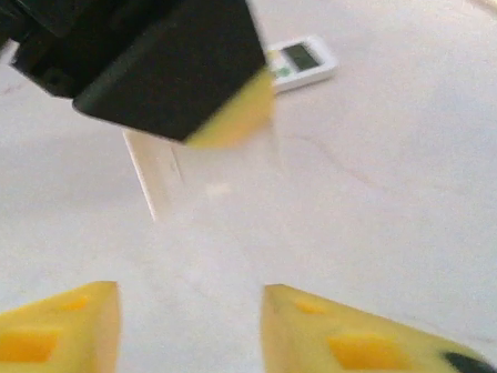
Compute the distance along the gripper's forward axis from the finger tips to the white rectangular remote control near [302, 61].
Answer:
Something like 35.2 cm.
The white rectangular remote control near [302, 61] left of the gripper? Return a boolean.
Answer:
false
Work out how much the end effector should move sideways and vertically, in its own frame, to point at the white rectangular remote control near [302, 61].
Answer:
Shift 11.0 cm to the right and 4.4 cm down.
